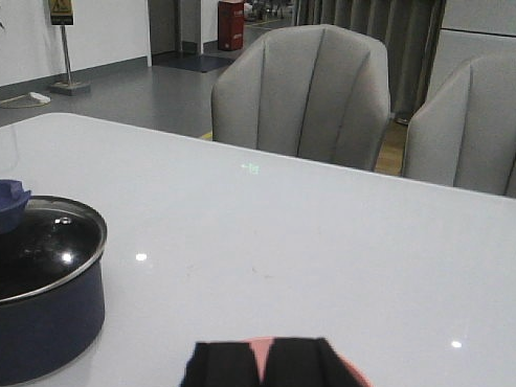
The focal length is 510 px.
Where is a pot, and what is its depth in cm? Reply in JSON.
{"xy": [12, 297], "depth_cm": 38.0}
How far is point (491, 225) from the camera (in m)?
0.70
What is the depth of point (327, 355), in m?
0.11
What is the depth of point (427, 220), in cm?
71.0
